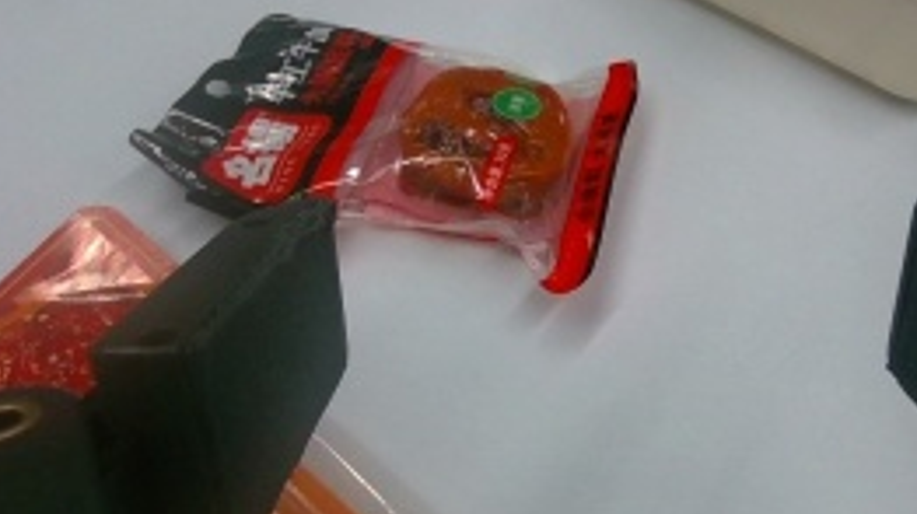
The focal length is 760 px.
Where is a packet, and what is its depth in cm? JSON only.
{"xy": [407, 127], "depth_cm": 25.7}
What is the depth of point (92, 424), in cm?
6.8
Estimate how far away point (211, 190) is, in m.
0.24
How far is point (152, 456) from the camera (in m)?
0.07
